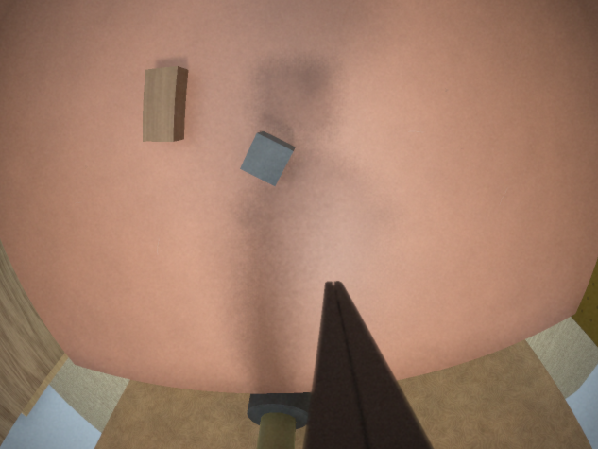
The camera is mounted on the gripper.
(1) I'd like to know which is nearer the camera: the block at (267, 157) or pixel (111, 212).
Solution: It looks like the block at (267, 157) is nearer.
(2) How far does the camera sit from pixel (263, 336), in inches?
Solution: The depth is 9.8 in.
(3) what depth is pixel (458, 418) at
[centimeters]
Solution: Approximately 31.1 cm.
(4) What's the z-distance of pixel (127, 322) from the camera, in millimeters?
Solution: Roughly 260 mm.
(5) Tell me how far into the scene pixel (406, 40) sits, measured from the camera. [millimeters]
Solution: 143 mm from the camera.
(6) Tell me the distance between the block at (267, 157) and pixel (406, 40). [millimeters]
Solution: roughly 132 mm
